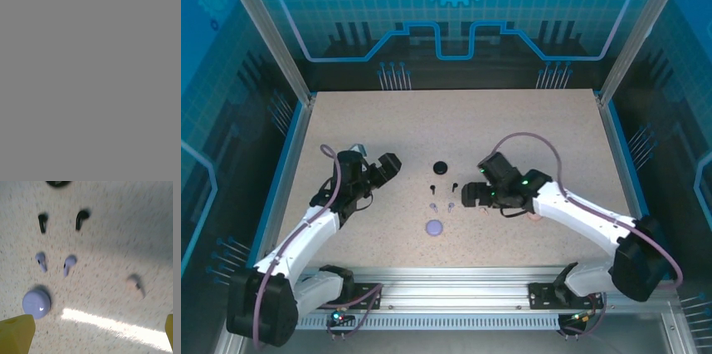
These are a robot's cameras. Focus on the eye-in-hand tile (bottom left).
The breadth of the lilac case at (36, 304) is about 48 millimetres.
